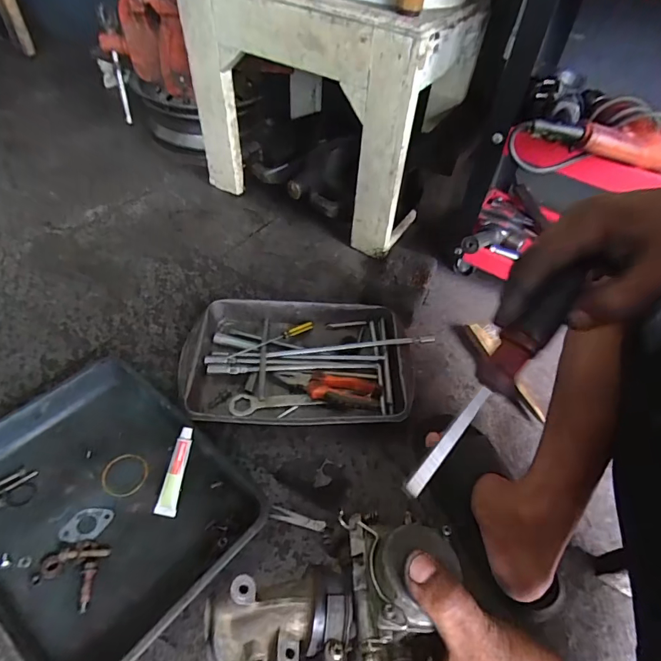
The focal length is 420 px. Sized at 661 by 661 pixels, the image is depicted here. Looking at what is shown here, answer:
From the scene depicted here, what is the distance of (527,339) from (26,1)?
9.199 feet

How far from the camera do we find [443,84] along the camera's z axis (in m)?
0.905

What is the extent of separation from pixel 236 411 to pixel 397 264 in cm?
43.2

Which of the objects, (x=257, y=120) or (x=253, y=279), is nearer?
(x=253, y=279)

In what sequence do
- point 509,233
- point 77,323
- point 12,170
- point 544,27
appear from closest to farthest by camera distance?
1. point 544,27
2. point 77,323
3. point 509,233
4. point 12,170

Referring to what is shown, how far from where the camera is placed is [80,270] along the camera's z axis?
0.881 meters

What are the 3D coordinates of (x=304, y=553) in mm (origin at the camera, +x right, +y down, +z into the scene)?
(-31, 288, 548)

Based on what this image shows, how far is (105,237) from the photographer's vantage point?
956mm

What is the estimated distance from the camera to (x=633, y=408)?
1.309 ft

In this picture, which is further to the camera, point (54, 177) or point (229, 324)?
point (54, 177)

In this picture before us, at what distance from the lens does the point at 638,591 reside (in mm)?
383

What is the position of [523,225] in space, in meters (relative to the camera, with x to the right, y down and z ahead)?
(0.424, -0.229, 0.904)

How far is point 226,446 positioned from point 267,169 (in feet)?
2.273

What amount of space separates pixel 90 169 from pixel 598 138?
47.11 inches

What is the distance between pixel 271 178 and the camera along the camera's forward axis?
3.452 ft

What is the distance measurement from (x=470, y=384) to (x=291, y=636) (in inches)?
21.87

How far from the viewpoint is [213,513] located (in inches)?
22.33

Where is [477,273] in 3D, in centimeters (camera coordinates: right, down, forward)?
(32.1, -12.3, 89.9)

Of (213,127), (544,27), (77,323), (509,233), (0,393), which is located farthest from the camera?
(213,127)

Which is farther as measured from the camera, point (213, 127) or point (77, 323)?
point (213, 127)

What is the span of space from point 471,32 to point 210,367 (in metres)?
0.798

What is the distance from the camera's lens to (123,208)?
1017mm

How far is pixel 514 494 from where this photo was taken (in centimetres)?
49.1
